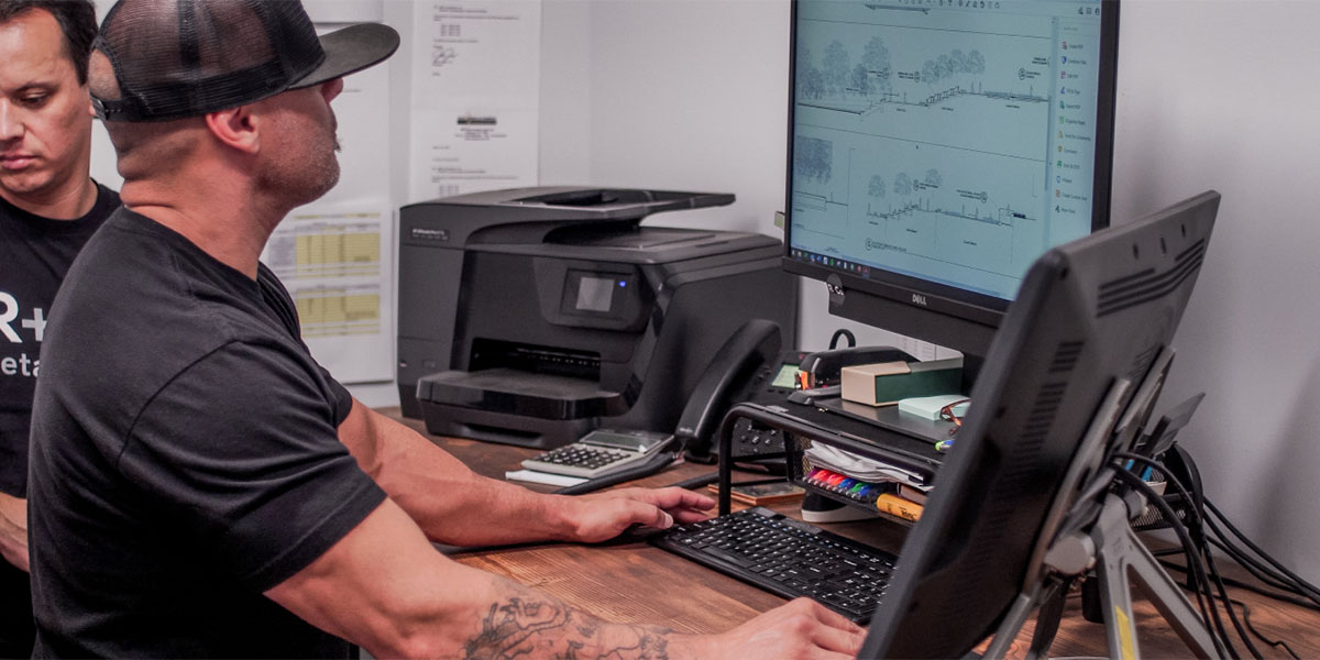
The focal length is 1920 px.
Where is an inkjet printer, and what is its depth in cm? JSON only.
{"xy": [569, 310], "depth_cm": 265.4}
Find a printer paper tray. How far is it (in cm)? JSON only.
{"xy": [520, 392], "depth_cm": 262.2}
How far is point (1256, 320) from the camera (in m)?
2.160
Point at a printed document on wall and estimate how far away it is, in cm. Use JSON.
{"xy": [341, 285], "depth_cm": 315.7}
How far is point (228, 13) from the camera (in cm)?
198.0
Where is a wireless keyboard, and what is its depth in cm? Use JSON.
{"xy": [787, 557], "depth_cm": 215.2}
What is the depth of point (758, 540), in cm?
220.0
